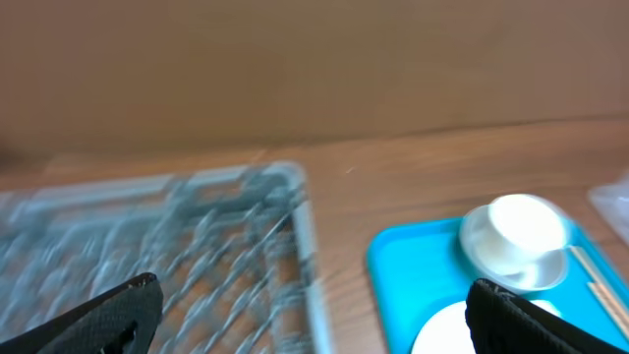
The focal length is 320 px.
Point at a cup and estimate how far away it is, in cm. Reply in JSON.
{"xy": [523, 231], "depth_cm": 35.8}
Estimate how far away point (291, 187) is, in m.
0.399
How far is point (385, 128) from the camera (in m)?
0.591
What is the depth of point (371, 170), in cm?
55.1
